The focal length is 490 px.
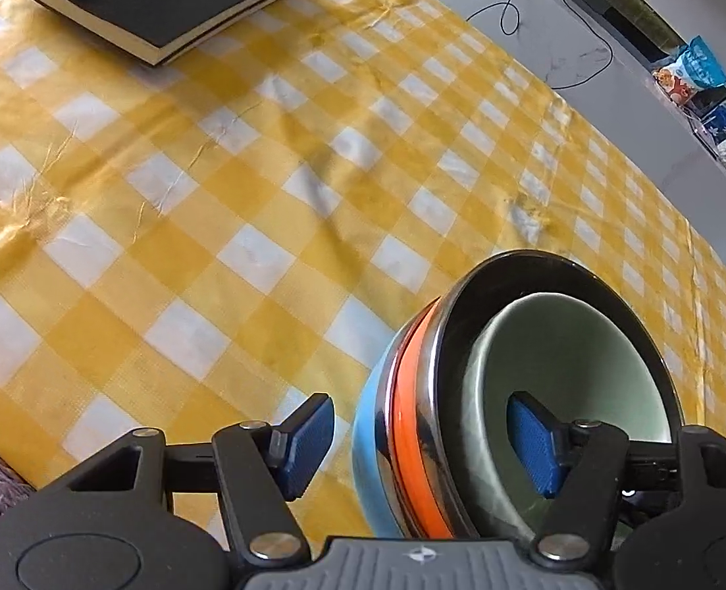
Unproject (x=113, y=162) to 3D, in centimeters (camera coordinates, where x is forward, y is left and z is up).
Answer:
(21.6, 12.6, 6.4)

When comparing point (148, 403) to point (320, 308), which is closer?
point (148, 403)

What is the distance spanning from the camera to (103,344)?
17.8 centimetres

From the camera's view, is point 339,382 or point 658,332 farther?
point 658,332

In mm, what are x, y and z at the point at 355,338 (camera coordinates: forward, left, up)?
(235, 4, -21)

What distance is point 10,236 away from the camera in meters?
0.17

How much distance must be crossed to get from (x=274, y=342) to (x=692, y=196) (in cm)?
173.5

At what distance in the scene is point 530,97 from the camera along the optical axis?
0.47 metres

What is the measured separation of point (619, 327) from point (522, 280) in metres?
0.05

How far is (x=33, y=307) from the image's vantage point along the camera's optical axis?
169mm

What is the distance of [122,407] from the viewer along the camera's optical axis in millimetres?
171

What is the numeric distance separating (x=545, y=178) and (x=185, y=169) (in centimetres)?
30.1

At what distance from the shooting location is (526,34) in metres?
1.32

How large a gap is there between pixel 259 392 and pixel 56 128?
171mm

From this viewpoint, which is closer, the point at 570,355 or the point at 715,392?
the point at 570,355

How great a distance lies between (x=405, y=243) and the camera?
0.919ft

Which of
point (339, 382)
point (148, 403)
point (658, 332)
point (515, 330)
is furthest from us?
point (658, 332)

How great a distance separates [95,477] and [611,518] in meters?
0.09

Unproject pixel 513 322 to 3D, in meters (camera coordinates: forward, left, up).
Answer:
(0.143, -0.045, -0.009)

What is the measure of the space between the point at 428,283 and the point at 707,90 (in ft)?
5.87

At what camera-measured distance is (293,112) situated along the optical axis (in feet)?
0.95

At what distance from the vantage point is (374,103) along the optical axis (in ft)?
1.09

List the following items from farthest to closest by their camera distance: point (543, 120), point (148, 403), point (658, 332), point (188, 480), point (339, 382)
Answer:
point (543, 120), point (658, 332), point (339, 382), point (148, 403), point (188, 480)
